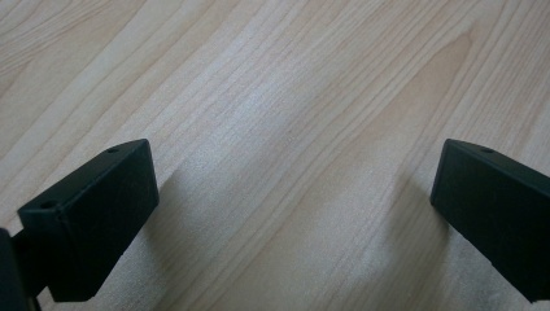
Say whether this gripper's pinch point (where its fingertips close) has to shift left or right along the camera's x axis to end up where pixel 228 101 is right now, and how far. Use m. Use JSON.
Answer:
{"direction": "left", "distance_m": 0.028}

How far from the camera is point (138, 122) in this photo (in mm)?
106

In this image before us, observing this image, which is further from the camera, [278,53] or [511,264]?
[278,53]

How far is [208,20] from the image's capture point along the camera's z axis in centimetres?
12.7

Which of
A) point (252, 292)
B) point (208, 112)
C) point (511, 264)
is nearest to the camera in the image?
point (511, 264)

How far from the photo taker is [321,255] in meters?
0.089

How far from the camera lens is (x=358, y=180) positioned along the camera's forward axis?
0.099 m

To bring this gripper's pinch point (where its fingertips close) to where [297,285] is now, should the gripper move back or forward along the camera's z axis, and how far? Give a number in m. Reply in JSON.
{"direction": "back", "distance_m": 0.026}

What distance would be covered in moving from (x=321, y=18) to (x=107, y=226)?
11.7 cm

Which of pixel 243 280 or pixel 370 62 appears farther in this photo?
pixel 370 62

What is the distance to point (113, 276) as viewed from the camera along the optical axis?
0.283 feet

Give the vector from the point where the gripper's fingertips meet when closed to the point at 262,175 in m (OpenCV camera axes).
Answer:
(-0.014, 0.005, -0.013)

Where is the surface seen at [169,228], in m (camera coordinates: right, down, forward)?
(-0.035, 0.024, 0.092)

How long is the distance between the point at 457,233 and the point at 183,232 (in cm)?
9.0

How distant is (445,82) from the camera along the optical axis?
11.5cm

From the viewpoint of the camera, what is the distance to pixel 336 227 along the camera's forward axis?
92mm

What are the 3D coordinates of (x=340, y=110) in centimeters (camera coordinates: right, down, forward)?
(2.5, -1.7, 10.9)

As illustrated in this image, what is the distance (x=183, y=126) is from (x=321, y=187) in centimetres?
5.6

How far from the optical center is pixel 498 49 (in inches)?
4.81

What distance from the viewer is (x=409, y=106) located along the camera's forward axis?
0.110 metres

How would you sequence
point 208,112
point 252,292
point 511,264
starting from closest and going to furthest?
1. point 511,264
2. point 252,292
3. point 208,112

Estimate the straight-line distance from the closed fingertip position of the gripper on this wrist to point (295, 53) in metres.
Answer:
0.046

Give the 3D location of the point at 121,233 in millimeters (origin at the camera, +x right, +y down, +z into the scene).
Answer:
(-37, 19, 68)

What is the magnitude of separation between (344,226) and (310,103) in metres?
0.048

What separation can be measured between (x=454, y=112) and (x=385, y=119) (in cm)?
2.8

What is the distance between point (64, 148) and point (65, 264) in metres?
0.066

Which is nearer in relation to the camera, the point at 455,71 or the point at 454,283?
the point at 454,283
